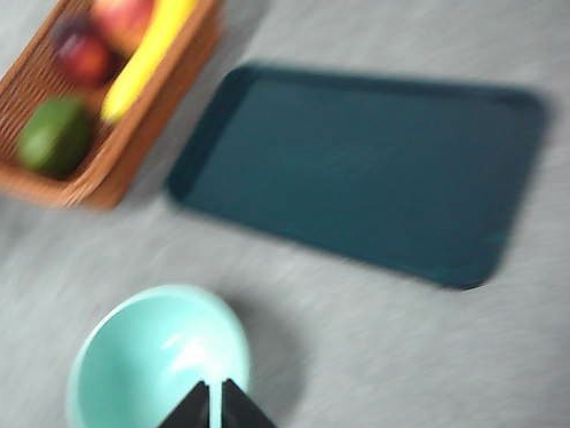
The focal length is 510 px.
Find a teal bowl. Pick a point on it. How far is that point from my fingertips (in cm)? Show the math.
Where the fingertips would meet: at (216, 397), depth ≈ 12.3 cm
Teal bowl: at (169, 338), depth ≈ 37.8 cm
Ahead = object depth - fingertip depth = 37.8 - 12.3 = 25.5 cm
Right of the fingertips ≈ -3.2 cm
Down from the fingertips ≈ 1.8 cm
Total distance = √(ahead² + right² + down²) = √(25.5² + (-3.2)² + 1.8²) = 25.8 cm
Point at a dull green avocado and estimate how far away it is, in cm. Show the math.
Location: (55, 140)
Edge pixels: (34, 171), (80, 101)
Apparent span = √((80 - 34)² + (171 - 101)²) = 84 px
Actual span ≈ 7.8 cm
Distance from the camera = focal length · actual span / apparent span = 510 · 7.8 / 84 = 47.4 cm
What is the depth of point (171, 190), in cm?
45.1
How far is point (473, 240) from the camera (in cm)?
33.6
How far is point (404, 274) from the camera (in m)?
0.343
